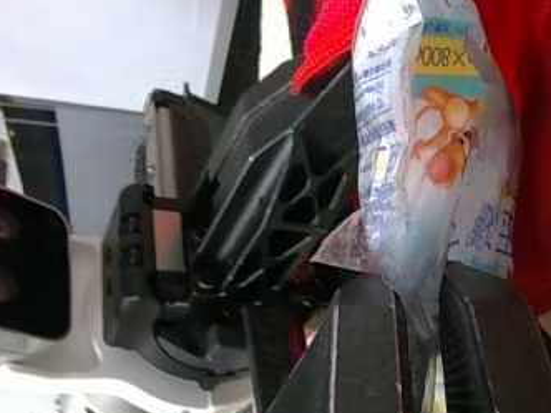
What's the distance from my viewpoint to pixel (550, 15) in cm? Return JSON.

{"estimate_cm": 11.8}

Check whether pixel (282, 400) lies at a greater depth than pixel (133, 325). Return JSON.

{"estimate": false}

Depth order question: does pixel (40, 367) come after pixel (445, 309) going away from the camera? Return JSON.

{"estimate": true}

